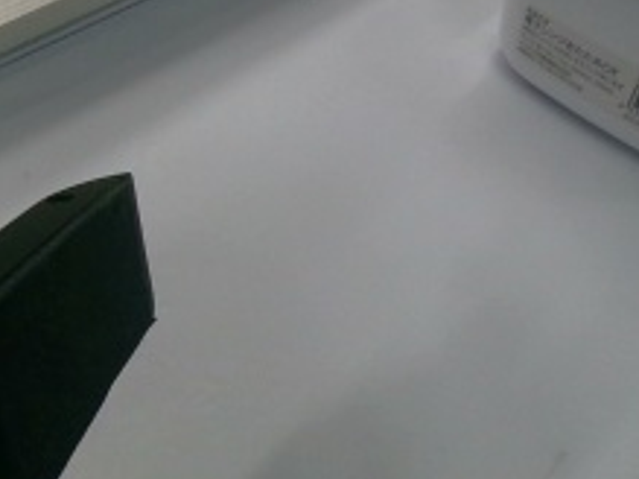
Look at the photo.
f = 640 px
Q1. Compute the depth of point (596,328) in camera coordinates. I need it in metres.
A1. Depth: 0.162 metres.

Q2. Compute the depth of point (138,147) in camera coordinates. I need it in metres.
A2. Depth: 0.207 metres.

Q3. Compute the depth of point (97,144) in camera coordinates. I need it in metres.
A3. Depth: 0.209 metres.

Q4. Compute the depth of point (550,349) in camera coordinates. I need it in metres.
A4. Depth: 0.159 metres.

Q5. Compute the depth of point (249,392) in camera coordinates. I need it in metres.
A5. Depth: 0.157 metres.

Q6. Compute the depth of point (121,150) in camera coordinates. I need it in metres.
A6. Depth: 0.207 metres.

